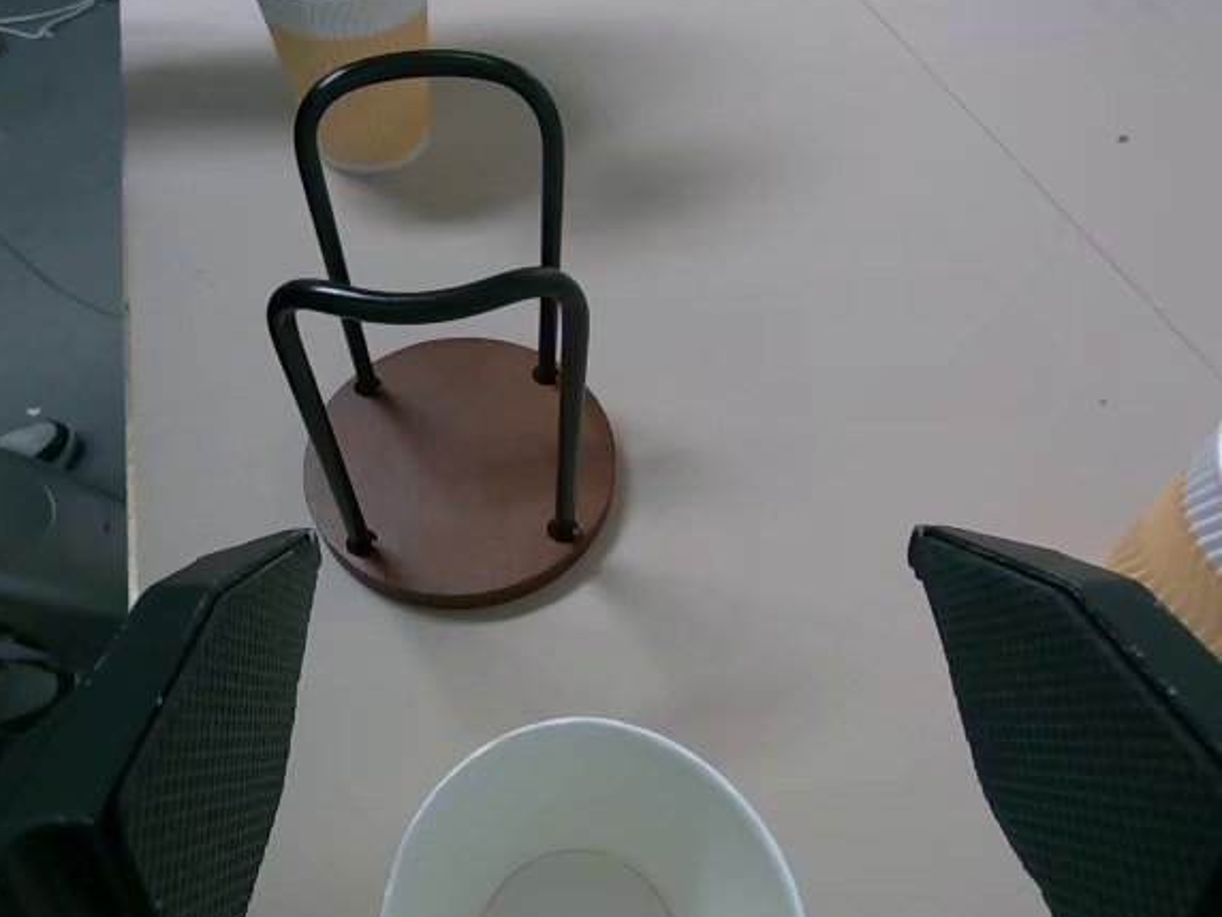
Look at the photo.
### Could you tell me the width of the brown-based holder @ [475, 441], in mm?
It measures about 69 millimeters.

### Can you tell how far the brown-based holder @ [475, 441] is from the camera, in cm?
The camera is 29.1 centimeters from the brown-based holder @ [475, 441].

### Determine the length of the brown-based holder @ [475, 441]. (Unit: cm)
About 15.7 centimeters, I think.

